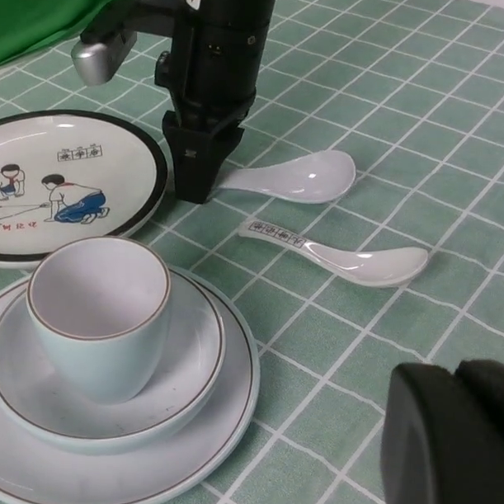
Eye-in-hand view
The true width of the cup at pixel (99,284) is 6.7 centimeters.
